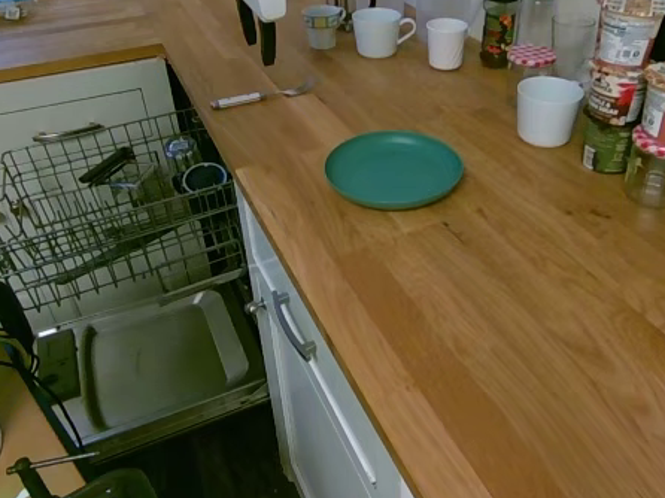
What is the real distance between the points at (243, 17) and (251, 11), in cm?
1.6
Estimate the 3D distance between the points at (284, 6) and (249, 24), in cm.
16.3
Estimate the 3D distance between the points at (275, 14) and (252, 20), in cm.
15.5
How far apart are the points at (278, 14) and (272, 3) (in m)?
0.018
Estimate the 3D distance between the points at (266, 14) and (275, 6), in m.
0.017
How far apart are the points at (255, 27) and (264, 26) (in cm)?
11.2
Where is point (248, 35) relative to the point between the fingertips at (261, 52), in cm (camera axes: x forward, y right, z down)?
1.2, -2.6, -3.4
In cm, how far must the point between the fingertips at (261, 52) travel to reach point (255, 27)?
5.0
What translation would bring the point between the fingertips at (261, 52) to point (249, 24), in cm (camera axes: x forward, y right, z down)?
0.3, -2.1, -4.9
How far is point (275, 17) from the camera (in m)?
0.858
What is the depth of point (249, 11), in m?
0.980
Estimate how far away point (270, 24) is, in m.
0.904
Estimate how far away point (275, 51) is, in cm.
94.4
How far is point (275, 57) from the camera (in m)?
0.953
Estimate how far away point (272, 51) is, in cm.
94.1
